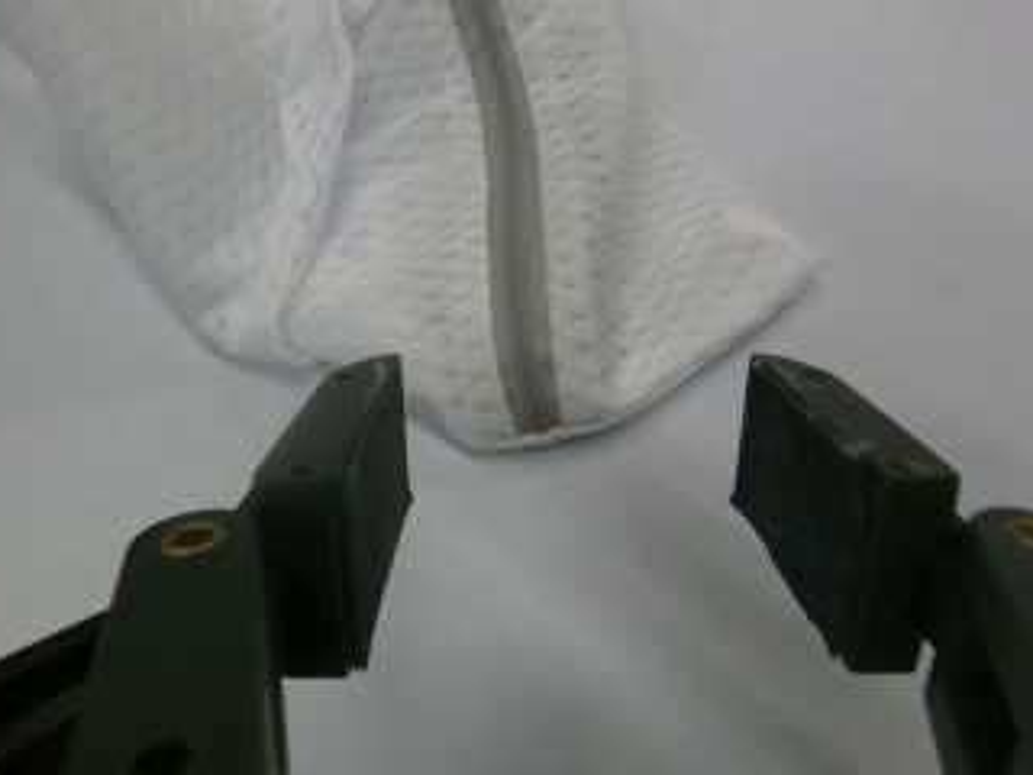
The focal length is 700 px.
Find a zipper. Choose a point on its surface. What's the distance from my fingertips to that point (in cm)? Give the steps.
Where the fingertips would meet: at (590, 427), depth ≈ 11.2 cm
Zipper: at (518, 301), depth ≈ 14.9 cm
Ahead = object depth - fingertip depth = 14.9 - 11.2 = 3.7 cm
Right of the fingertips ≈ -1.2 cm
Down from the fingertips ≈ -2.5 cm
Distance = √(ahead² + right² + down²) = √(3.7² + (-1.2)² + (-2.5)²) = 4.6 cm
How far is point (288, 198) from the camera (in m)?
0.178
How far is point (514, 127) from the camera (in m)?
0.172
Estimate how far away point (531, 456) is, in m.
0.151
